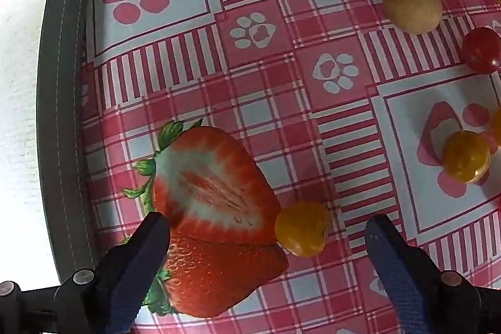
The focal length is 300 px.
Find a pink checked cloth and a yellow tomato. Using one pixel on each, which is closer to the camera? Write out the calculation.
Pink checked cloth: at (262, 75), depth: about 12.6 cm
Yellow tomato: at (302, 229), depth: about 10.5 cm
Depths: 10.5 < 12.6
Closer to the camera: yellow tomato
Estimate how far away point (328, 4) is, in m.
0.127
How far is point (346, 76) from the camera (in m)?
0.124
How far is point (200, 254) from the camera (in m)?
0.121
